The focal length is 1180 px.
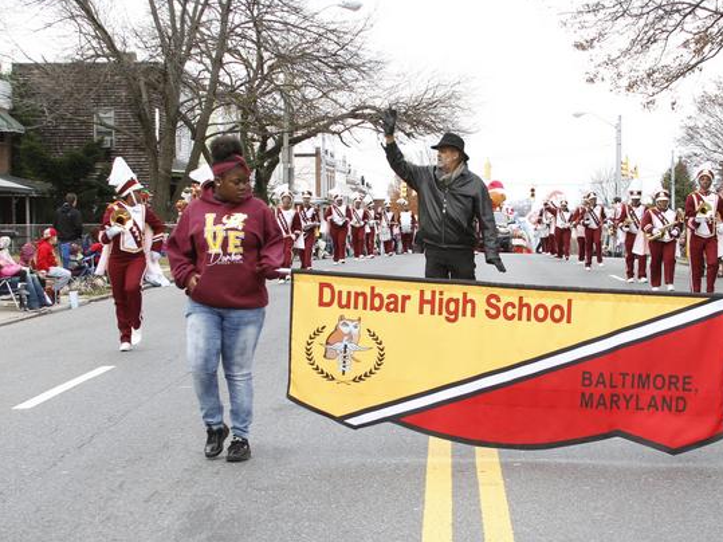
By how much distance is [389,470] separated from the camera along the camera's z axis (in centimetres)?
710

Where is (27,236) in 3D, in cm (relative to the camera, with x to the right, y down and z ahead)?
(-1213, -124, 4393)

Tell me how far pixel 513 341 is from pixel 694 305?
112 cm

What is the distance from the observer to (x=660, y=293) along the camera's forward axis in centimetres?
714

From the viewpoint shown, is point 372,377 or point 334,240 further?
point 334,240

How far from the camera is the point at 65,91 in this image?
45.4 m

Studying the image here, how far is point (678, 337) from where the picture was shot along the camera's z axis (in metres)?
7.09

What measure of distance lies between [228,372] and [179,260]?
779mm

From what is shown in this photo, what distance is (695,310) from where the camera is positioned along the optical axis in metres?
7.09

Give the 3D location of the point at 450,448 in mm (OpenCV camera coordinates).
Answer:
(579, 1162, 7703)

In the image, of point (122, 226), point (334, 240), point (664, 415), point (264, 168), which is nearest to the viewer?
point (664, 415)

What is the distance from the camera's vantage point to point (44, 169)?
51585 mm

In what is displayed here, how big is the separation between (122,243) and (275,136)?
132ft

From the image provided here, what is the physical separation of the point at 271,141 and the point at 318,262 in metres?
28.6

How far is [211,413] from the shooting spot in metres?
7.54

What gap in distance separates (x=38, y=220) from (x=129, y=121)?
6.64m

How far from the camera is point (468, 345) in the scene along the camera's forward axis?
23.7 ft

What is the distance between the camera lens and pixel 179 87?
149 ft

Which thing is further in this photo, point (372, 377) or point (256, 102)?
point (256, 102)

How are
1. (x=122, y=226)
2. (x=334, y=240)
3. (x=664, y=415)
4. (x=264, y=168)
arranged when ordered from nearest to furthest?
1. (x=664, y=415)
2. (x=122, y=226)
3. (x=334, y=240)
4. (x=264, y=168)

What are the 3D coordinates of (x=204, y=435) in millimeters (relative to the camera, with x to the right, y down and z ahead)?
(-1087, 1143, 8297)

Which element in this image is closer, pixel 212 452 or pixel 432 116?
pixel 212 452

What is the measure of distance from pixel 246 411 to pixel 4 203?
46.3m
